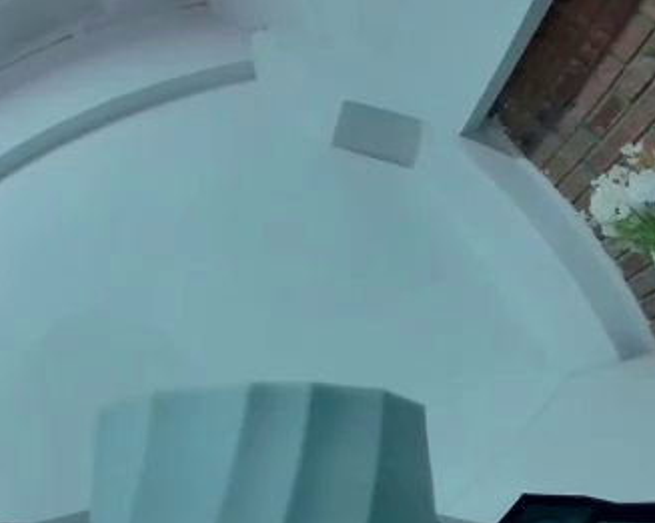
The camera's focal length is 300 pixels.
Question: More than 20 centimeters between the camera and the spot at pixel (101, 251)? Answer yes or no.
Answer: Yes.

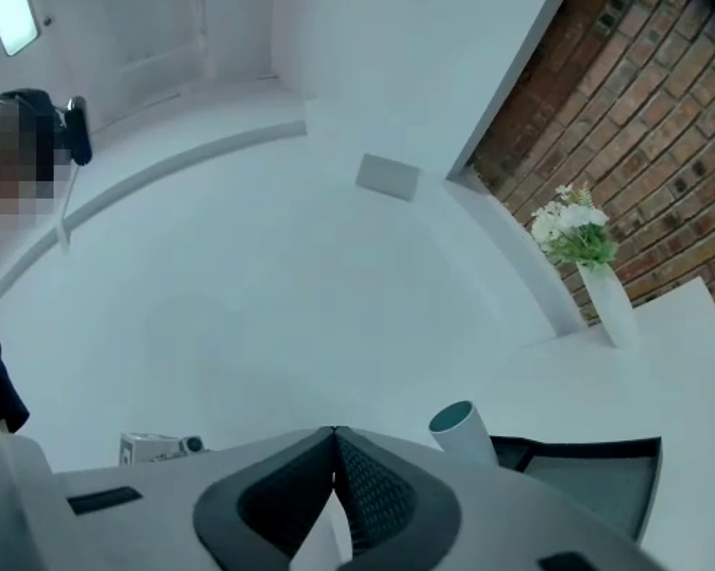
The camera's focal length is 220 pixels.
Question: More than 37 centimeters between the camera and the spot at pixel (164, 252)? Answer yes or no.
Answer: Yes.

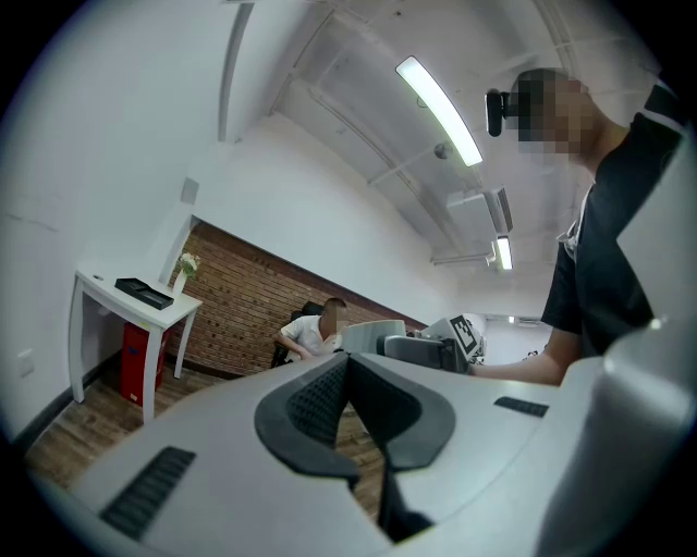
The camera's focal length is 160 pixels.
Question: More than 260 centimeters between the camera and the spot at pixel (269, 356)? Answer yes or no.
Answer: No.

